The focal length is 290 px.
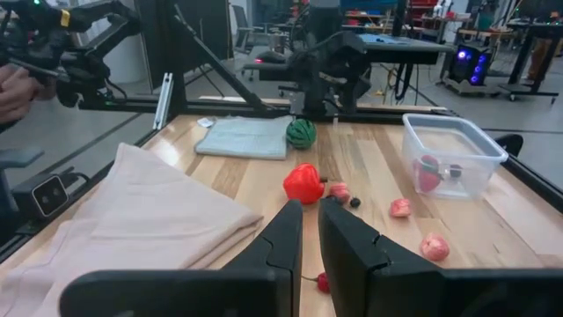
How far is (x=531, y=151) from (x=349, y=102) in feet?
9.766

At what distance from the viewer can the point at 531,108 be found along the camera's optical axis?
3.759 meters

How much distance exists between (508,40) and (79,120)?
5843mm

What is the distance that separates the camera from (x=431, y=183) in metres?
0.437

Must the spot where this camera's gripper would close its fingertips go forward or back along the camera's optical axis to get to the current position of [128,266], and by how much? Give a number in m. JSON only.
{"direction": "forward", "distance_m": 0.194}

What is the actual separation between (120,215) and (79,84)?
1.792 ft

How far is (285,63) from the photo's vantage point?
1.067 metres

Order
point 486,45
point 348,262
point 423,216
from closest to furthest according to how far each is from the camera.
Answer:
point 348,262 < point 423,216 < point 486,45

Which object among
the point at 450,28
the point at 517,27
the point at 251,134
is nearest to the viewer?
the point at 251,134

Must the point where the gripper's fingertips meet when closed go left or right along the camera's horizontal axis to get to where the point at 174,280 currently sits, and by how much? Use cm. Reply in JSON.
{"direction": "left", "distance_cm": 2.4}

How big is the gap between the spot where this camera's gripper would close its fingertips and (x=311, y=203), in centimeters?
31.5

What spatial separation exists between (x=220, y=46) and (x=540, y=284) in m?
5.397

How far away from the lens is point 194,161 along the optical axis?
0.528 metres

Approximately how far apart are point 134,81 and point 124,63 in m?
0.238

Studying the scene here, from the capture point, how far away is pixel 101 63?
0.739m

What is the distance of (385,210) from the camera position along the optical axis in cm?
41.5

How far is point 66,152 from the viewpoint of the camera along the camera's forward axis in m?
2.334

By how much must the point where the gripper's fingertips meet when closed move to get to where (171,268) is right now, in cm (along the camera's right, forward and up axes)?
(-12.9, 19.0, -9.5)

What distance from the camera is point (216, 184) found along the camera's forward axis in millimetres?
465

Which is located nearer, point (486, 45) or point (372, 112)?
point (372, 112)

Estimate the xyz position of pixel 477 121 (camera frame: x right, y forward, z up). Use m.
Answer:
(2.251, 3.278, 0.443)

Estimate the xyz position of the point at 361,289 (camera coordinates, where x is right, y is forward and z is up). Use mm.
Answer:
(18, 66, -30)

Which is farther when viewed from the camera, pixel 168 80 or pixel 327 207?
pixel 168 80

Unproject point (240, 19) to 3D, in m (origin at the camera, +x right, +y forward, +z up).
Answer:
(-0.738, 4.944, 2.442)

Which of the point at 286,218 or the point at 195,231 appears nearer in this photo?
the point at 286,218

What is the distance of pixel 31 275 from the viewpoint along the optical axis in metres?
0.280

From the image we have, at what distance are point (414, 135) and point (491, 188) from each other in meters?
0.167
